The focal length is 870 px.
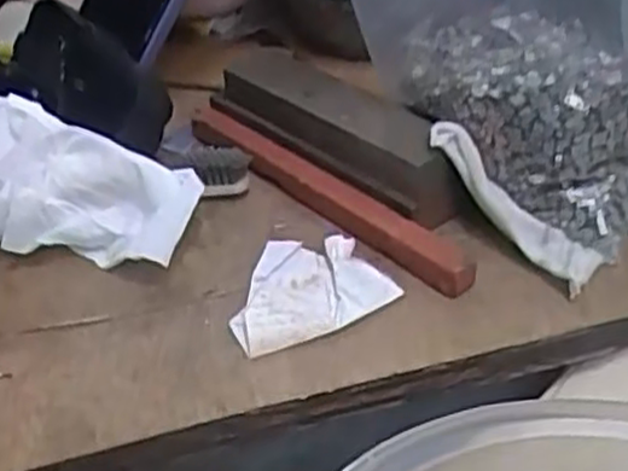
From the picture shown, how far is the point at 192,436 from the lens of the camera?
9.96 inches

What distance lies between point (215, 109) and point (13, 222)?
10.6 centimetres

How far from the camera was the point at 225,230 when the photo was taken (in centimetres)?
31.9

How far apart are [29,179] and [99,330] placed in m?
0.061

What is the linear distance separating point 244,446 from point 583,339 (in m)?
0.111

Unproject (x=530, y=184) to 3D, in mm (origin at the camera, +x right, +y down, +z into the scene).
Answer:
(74, -17, 298)

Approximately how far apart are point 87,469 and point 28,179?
107mm

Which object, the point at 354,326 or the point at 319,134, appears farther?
the point at 319,134

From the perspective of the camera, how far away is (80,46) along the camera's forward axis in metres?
0.360

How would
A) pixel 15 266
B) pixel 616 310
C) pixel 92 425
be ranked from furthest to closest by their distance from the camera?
pixel 15 266, pixel 616 310, pixel 92 425

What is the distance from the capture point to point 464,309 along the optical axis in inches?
11.03

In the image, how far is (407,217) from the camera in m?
0.304

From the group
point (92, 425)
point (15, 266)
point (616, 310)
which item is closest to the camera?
point (92, 425)

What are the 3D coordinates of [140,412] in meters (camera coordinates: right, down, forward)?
(-0.051, 0.052, 0.254)

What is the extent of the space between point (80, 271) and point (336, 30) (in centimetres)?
16.8

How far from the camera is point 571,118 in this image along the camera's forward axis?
0.285m

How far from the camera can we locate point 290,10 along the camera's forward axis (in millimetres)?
432

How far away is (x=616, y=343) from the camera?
0.278m

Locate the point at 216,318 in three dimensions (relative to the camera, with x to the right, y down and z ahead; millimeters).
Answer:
(-32, 27, 287)

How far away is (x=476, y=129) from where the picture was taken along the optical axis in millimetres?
296

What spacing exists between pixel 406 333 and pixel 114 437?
0.094 m

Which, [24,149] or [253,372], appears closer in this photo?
[253,372]
